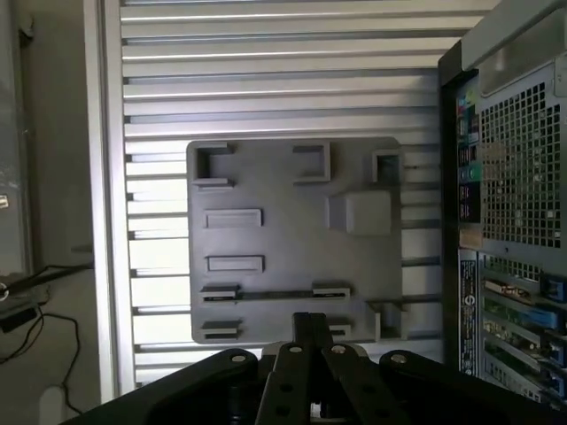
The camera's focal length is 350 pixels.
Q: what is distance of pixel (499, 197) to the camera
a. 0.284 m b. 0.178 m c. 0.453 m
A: a
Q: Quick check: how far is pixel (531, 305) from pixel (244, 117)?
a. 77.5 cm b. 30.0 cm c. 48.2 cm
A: b
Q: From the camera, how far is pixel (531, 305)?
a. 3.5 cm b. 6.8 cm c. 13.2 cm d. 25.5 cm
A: d
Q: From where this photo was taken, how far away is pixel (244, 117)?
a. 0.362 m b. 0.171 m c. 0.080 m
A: a
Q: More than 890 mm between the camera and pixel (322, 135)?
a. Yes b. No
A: b
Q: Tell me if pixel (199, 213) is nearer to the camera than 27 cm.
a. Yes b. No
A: b
